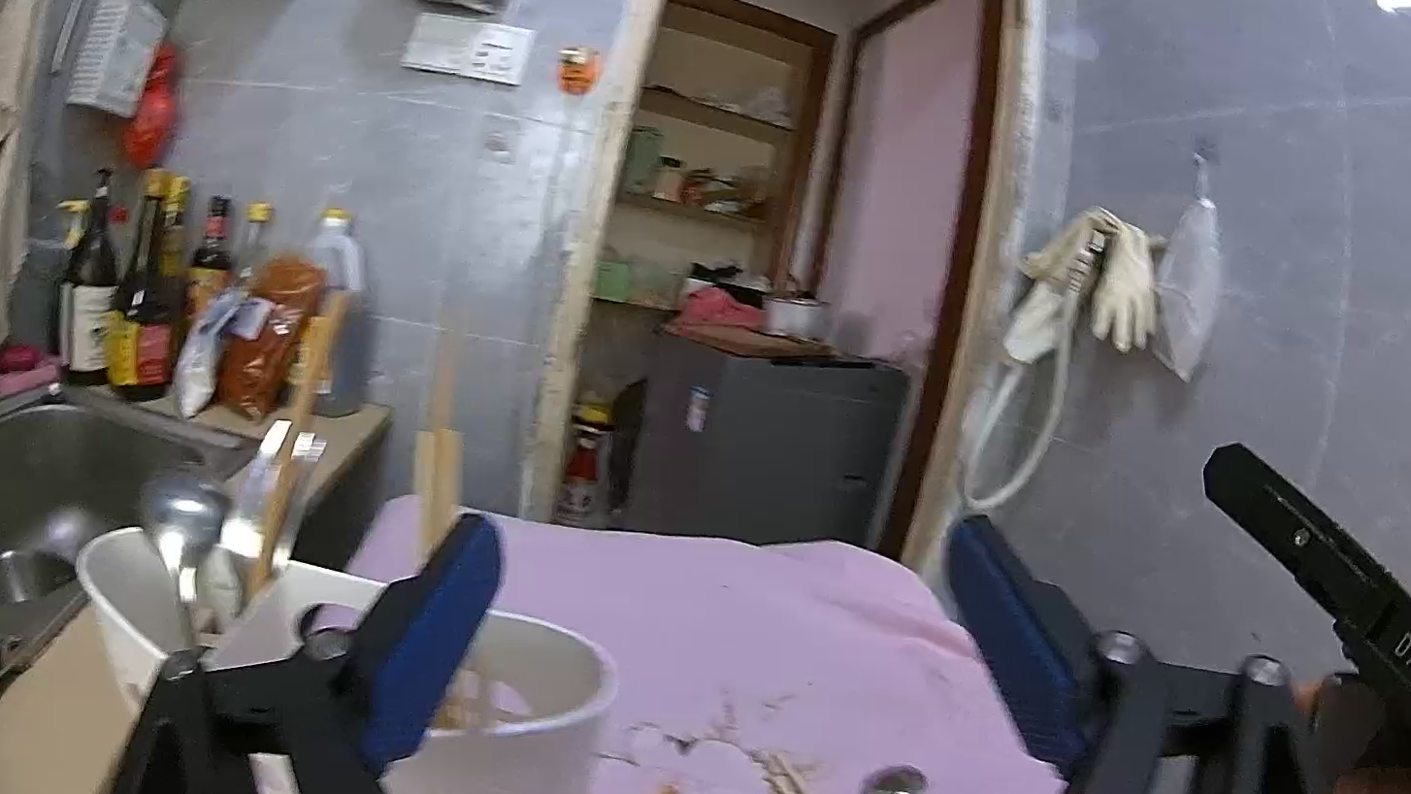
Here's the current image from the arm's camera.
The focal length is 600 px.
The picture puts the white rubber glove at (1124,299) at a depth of 746 mm.
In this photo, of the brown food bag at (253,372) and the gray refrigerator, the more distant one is the gray refrigerator.
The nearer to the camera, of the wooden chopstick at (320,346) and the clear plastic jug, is the wooden chopstick.
